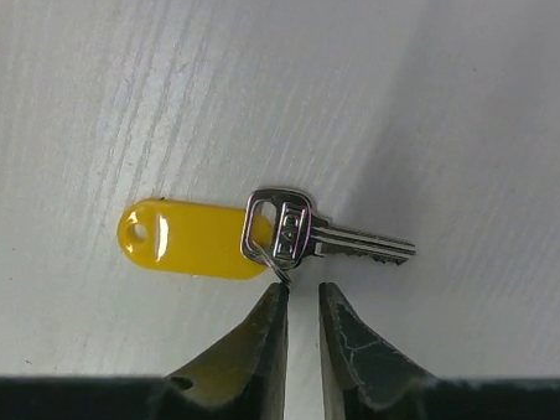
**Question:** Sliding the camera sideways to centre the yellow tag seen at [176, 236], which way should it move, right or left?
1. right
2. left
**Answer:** 2

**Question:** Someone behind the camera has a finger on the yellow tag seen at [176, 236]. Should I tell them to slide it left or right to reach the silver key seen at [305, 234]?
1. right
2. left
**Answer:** 1

